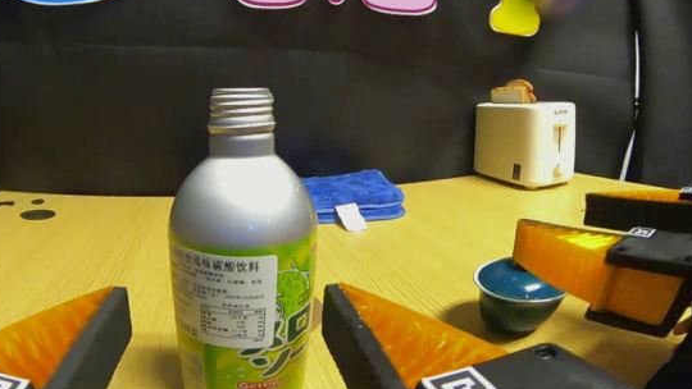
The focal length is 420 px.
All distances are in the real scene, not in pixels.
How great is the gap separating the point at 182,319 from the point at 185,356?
29 mm

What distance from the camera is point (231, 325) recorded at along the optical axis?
0.158 metres

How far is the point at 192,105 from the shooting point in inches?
22.71

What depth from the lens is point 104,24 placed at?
0.460m

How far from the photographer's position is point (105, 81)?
504 millimetres

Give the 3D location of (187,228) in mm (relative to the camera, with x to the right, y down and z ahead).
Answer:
(-58, 16, 147)

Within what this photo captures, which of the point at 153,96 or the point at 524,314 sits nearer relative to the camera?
the point at 524,314

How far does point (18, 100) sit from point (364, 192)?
0.567 metres

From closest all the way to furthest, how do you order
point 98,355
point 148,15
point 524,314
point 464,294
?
point 98,355 → point 524,314 → point 464,294 → point 148,15

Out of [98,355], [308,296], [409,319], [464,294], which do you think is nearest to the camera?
[98,355]

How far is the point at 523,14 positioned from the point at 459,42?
20.5 cm

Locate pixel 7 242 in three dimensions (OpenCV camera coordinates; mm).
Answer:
(-393, 95, 372)

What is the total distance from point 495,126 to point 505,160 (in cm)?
8.1

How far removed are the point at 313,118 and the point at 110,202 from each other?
371 millimetres

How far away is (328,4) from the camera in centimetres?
58.0

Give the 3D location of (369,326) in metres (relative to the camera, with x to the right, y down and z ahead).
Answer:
(0.011, 0.051, 0.133)

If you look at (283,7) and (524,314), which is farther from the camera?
(283,7)

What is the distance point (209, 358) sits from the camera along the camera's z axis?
166 mm

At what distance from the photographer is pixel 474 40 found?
2.381 ft

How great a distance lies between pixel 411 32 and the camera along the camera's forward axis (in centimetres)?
66.3

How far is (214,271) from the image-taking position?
5.85 inches

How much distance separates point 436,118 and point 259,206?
67.6 cm

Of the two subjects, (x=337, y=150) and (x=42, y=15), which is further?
(x=337, y=150)
